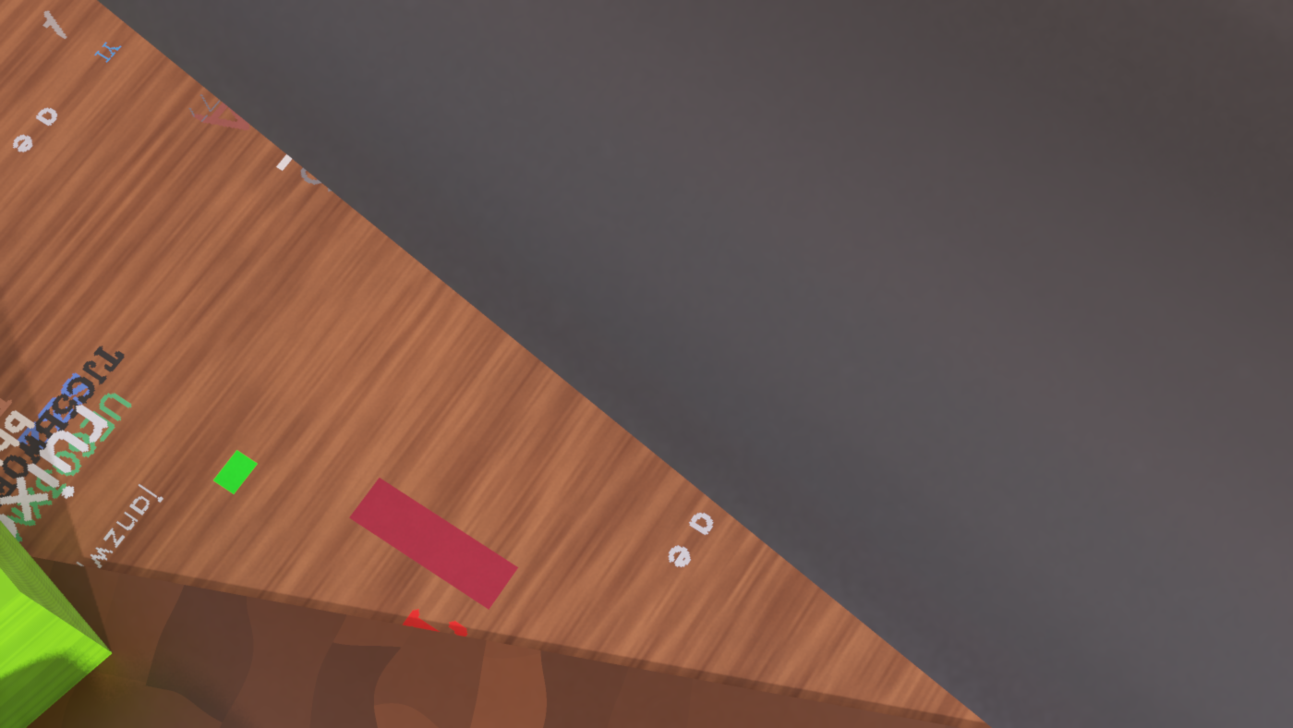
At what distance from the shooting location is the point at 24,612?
389 mm

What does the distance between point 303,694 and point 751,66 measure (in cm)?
33.9

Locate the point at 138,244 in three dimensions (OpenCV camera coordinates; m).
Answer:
(-0.149, -0.035, 0.488)

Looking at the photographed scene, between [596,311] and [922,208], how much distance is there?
3.2cm

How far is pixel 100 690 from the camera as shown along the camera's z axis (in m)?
0.437

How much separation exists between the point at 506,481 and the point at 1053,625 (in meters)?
0.341

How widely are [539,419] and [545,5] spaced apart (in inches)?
13.03

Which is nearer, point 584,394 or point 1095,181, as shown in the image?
point 1095,181

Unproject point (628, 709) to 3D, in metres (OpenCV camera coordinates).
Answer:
(-0.005, 0.089, 0.432)

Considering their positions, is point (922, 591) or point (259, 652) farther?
point (259, 652)

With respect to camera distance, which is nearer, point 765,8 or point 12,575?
point 765,8

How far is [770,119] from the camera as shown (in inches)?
5.07

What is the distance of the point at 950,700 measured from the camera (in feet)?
1.418

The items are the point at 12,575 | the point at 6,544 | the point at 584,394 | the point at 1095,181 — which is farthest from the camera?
the point at 6,544

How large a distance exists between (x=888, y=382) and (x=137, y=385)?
1.250 feet

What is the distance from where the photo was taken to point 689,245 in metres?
0.134

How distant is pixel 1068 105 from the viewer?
0.398 feet

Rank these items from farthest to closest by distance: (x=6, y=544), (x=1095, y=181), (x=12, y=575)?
(x=6, y=544) → (x=12, y=575) → (x=1095, y=181)

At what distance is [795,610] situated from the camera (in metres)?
0.442

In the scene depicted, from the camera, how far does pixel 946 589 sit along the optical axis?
130 millimetres

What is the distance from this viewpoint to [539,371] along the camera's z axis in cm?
46.9

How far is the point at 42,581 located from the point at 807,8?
14.05 inches

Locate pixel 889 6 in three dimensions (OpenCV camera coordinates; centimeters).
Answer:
(1.8, -2.7, 12.7)
